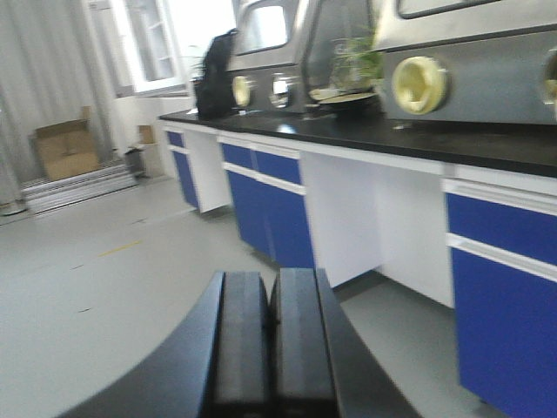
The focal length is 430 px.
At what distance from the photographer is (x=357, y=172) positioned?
1.721 meters

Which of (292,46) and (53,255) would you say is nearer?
(292,46)

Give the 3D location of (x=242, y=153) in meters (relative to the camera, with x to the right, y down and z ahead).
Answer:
(-0.129, -0.169, 2.051)

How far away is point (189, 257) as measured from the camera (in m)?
2.511

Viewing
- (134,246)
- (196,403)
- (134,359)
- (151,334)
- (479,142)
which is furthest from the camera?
(134,246)

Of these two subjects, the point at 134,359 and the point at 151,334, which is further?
the point at 151,334

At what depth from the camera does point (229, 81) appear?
230.6cm

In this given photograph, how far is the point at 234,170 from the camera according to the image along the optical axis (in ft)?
7.246

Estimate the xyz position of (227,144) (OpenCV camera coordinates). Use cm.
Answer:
(-21.3, -22.4, 218.2)

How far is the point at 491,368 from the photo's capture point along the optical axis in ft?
3.577

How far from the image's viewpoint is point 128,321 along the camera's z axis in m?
1.944

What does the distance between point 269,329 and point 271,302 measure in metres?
0.013

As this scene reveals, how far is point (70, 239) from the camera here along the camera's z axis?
10.492 feet

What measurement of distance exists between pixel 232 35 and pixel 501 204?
1702 millimetres

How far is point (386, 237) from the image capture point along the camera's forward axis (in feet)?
5.944

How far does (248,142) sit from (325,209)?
500 mm

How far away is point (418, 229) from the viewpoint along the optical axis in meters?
1.636

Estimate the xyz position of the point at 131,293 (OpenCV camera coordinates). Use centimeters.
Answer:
(-70.0, 53.4, 219.4)

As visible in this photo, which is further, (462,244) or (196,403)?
(462,244)

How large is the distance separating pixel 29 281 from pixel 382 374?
292.1 centimetres

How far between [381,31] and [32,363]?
5.925ft

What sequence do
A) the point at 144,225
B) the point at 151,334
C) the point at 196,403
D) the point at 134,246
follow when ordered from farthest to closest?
the point at 144,225
the point at 134,246
the point at 151,334
the point at 196,403

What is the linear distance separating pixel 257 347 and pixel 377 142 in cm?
114.7
